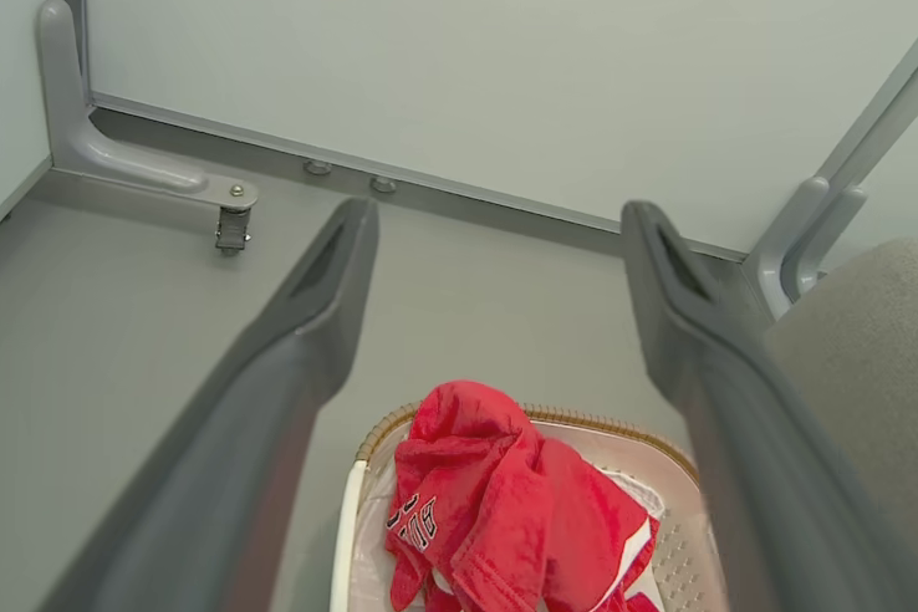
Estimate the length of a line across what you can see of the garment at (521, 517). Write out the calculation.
Physical size ≈ 21.3 cm
Endpoints: (388, 517), (652, 517)
Size in pixels = 652 − 388 = 264 px
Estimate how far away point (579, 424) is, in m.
0.535
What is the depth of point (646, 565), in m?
0.488
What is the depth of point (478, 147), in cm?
83.4
